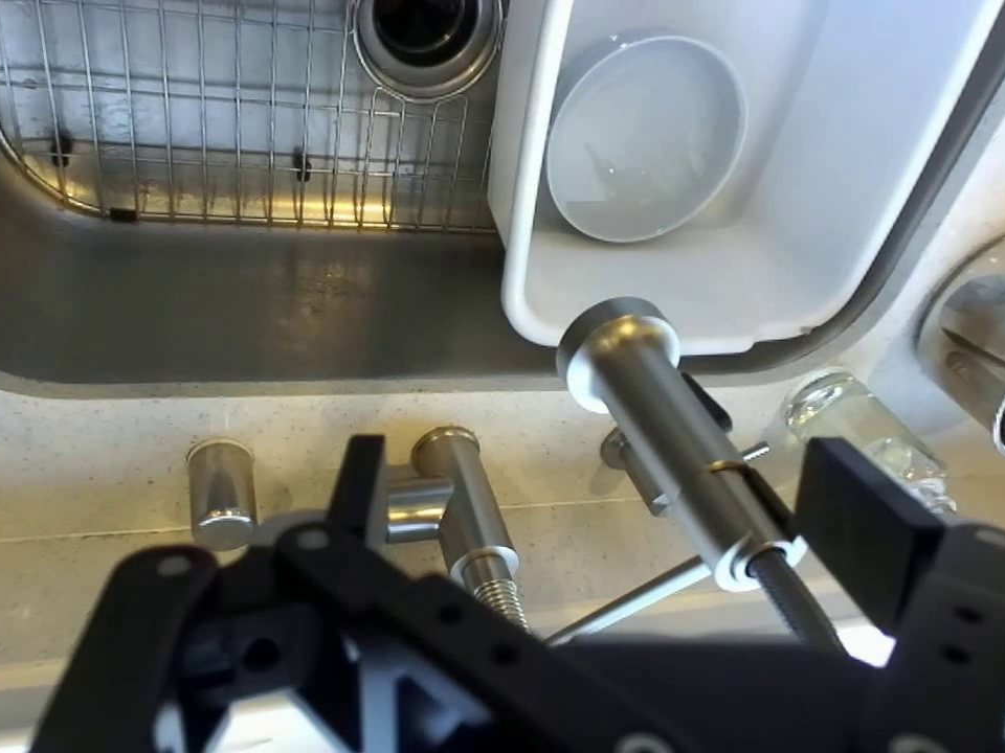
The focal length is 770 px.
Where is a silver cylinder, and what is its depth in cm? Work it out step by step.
Position in the image: (219, 461)
Edges: (218, 439), (226, 551)
Span in pixels = √((226 − 218)² + (551 − 439)²) = 112 px
Actual span ≈ 7.7 cm
Depth = focal length × actual span ÷ span in pixels = 770 × 7.7 ÷ 112 = 52.9 cm
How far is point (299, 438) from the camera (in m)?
0.550
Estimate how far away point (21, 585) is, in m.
0.519
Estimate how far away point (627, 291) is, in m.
0.638
